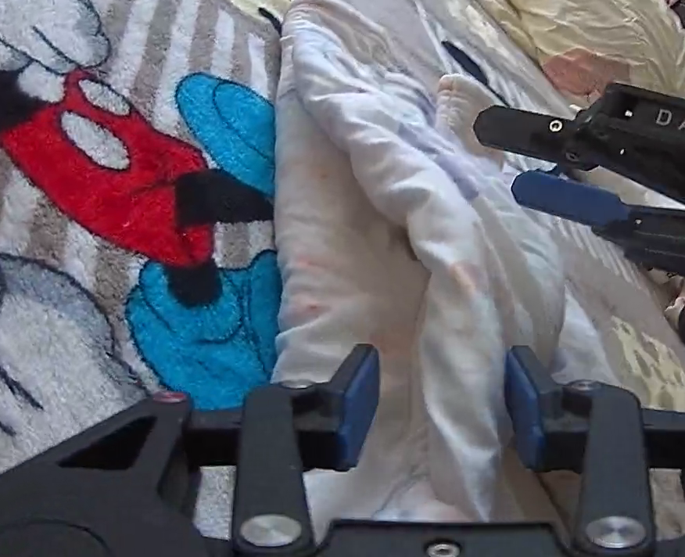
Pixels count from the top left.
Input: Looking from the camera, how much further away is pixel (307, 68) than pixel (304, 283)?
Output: 62mm
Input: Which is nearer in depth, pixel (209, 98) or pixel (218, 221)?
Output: Pixel (218, 221)
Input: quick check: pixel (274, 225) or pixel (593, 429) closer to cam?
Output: Pixel (593, 429)
